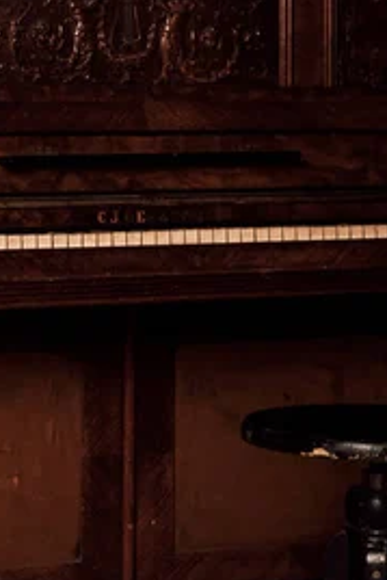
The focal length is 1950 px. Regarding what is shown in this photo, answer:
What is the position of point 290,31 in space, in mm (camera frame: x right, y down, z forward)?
(218, -577, 4349)

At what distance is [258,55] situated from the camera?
4334 millimetres

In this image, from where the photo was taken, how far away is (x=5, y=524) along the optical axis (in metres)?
4.11

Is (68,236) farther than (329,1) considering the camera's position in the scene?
No

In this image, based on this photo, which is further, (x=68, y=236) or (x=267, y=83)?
(x=267, y=83)

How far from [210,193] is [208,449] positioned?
1.95ft

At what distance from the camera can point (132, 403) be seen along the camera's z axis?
165 inches

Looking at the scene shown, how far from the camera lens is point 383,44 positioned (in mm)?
4435

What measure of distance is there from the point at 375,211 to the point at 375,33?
0.58 m

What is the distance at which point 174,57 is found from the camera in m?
4.25

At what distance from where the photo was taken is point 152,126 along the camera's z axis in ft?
13.3

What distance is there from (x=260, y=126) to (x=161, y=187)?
30 centimetres

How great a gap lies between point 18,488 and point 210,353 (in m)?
0.51

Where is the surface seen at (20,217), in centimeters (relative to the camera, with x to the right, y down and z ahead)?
(-33, -14, 368)

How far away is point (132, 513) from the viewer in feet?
13.8

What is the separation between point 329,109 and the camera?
4.19 metres

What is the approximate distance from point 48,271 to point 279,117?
76cm

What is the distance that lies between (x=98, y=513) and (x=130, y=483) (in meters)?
0.09

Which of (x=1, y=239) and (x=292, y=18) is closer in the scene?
(x=1, y=239)

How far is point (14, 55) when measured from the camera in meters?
4.10

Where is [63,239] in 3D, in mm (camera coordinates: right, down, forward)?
(-244, -95, 3665)
